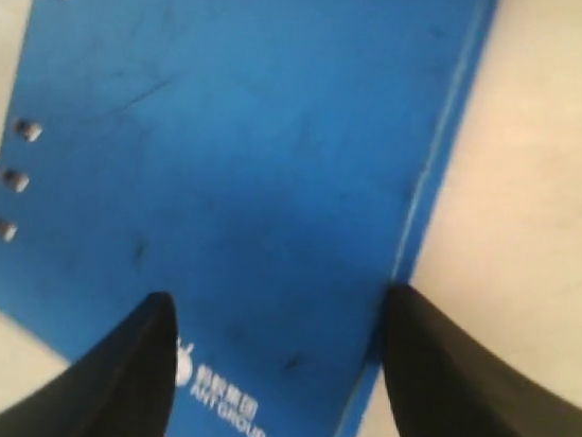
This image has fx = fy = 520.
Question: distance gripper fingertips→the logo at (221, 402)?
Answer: 3 cm

